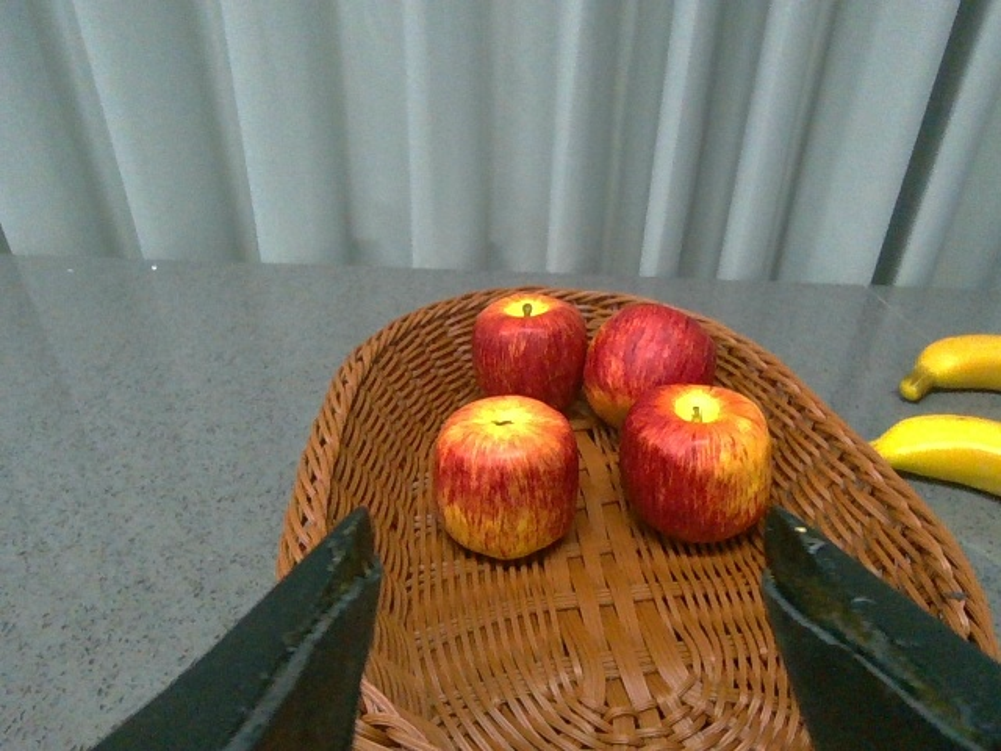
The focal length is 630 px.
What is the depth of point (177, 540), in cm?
30.5
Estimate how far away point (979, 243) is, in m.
0.639
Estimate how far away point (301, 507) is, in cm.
23.3
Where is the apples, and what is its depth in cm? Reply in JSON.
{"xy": [504, 474], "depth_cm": 25.0}
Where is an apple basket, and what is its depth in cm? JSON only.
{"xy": [626, 628], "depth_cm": 25.3}
